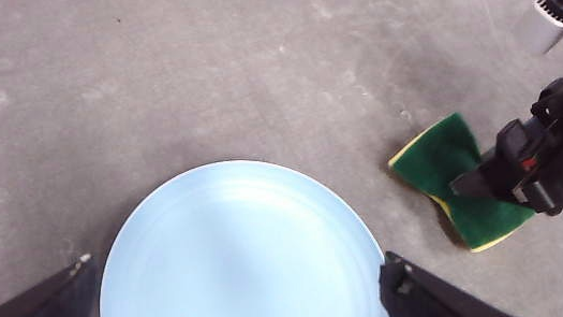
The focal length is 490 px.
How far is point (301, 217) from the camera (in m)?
0.386
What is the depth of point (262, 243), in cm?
37.2
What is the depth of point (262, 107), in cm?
44.2
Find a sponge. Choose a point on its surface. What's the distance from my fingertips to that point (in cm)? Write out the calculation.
Where the fingertips would meet: pixel (239, 270), depth ≈ 13.3 cm
Sponge: pixel (444, 152), depth ≈ 41.4 cm
Ahead = object depth - fingertip depth = 41.4 - 13.3 = 28.1 cm
Right of the fingertips ≈ 17.3 cm
Down from the fingertips ≈ -4.3 cm
Straight-line distance = sqrt(ahead^2 + right^2 + down^2) = sqrt(28.1^2 + 17.3^2 + (-4.3)^2) = 33.3 cm
